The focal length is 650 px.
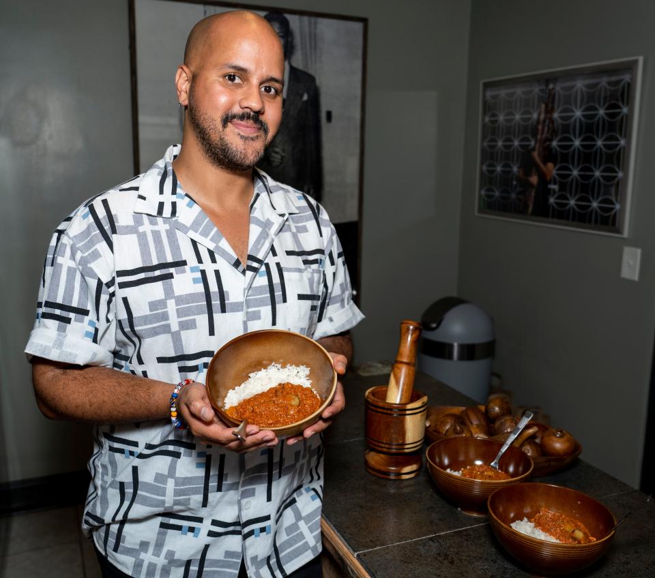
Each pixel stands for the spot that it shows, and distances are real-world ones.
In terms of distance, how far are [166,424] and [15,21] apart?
232 centimetres

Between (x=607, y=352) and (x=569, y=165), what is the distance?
0.88 meters

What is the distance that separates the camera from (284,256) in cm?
140

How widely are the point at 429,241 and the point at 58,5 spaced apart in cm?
229

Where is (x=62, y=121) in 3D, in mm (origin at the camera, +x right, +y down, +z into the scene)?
(-1207, -762, 2965)

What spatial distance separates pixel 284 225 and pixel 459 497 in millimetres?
690

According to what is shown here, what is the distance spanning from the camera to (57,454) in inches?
126

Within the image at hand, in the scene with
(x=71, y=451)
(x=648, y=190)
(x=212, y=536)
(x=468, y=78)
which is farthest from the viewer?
(x=468, y=78)

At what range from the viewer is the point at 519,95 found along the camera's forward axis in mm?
3350

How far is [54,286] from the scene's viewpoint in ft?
3.84

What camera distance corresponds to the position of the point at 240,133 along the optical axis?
1.31 meters

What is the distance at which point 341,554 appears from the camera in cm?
129

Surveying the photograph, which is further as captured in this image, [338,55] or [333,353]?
[338,55]

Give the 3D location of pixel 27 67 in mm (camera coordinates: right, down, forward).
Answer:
(-1315, -974, 2857)

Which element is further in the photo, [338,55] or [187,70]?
[338,55]

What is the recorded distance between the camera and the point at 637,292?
8.95 ft

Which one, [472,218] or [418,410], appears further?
[472,218]

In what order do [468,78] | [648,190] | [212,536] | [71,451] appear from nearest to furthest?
[212,536]
[648,190]
[71,451]
[468,78]

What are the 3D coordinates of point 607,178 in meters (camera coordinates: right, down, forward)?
(1.22, -0.48, 2.84)

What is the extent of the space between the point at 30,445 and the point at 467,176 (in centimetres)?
278

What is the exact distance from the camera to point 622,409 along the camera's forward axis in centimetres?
285

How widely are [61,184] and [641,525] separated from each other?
2689 millimetres

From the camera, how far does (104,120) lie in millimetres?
3041
